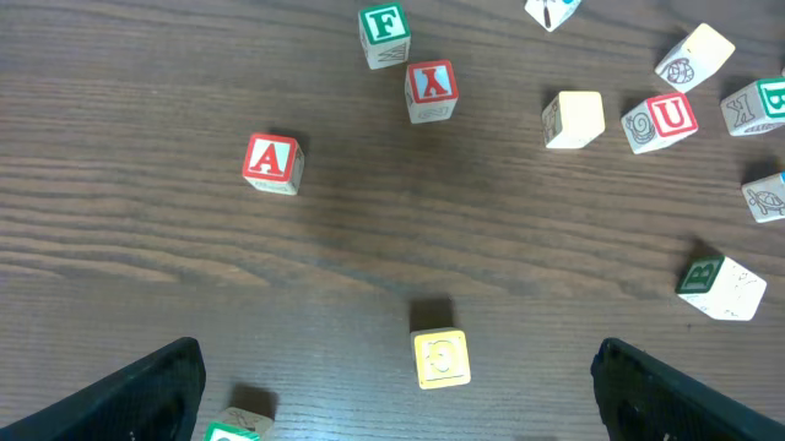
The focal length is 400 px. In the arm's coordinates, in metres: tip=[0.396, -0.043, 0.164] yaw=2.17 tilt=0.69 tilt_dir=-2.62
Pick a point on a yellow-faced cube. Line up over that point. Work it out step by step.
Yellow-faced cube: at (439, 350)
Spot straight below the gripper: (375, 331)
Offset right in the picture ≈ 0.036 m
Offset up in the picture ≈ -0.009 m
Picture right, in the arm's axes = (cos(yaw), sin(yaw)) = (cos(2.17), sin(2.17)) = (-0.564, 0.826)
Picture up, in the arm's axes = (-sin(yaw), cos(yaw)) = (-0.826, -0.564)
Move = offset right × picture right + offset up × picture up = 0.036 × (-0.564, 0.826) + (-0.009) × (-0.826, -0.564) = (-0.013, 0.035) m
Target = tip + move = (0.396, -0.043) + (-0.013, 0.035) = (0.383, -0.008) m
Length of the move = √((-0.013)² + 0.035²) = 0.037 m
Already lined up (within 0.02 m)? 0.037 ≥ 0.02, so no
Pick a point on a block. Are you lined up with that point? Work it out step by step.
Block: at (699, 55)
Spot straight below the gripper: (375, 331)
Offset right in the picture ≈ 0.225 m
Offset up in the picture ≈ 0.193 m
Picture right, in the arm's axes = (cos(yaw), sin(yaw)) = (cos(2.17), sin(2.17)) = (-0.564, 0.826)
Picture up, in the arm's axes = (-sin(yaw), cos(yaw)) = (-0.826, -0.564)
Move = offset right × picture right + offset up × picture up = 0.225 × (-0.564, 0.826) + 0.193 × (-0.826, -0.564) = (-0.286, 0.077) m
Target = tip + move = (0.396, -0.043) + (-0.286, 0.077) = (0.110, 0.034) m
Length of the move = √((-0.286)² + 0.077²) = 0.296 m
Lined up (within 0.02 m)? 0.296 ≥ 0.02, so no
